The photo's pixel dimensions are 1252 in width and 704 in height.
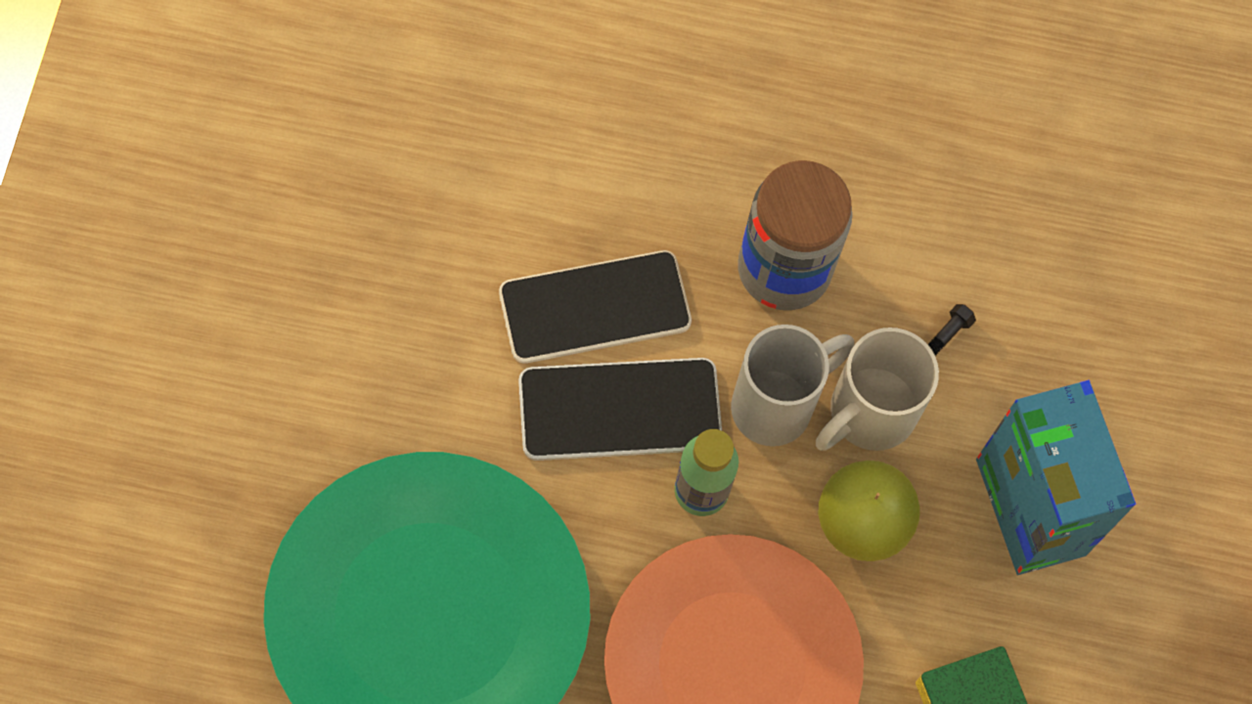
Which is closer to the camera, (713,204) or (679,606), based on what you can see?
(679,606)

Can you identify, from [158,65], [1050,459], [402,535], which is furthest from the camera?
[158,65]

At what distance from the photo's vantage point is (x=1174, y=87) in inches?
77.83

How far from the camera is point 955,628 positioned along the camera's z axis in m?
1.81

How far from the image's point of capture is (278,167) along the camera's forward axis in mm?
1910

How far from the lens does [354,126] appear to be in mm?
1926

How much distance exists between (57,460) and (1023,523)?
0.77 m

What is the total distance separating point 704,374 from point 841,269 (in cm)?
15.3

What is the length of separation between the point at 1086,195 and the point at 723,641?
0.50 m

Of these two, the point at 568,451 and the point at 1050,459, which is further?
the point at 568,451

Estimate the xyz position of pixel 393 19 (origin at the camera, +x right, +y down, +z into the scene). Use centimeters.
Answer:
(-20.0, -28.7, 196.1)

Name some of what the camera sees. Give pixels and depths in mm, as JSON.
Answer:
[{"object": "plate", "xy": [426, 590], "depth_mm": 1791}, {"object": "mug", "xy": [884, 383], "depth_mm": 1868}]

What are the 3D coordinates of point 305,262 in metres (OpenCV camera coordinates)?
(-0.265, -0.074, 1.883)

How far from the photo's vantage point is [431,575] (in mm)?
1796

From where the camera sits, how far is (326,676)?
175.8 cm

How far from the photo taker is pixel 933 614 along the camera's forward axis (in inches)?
71.24

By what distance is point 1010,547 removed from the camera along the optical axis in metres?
1.82

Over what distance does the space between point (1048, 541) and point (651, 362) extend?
0.35 m
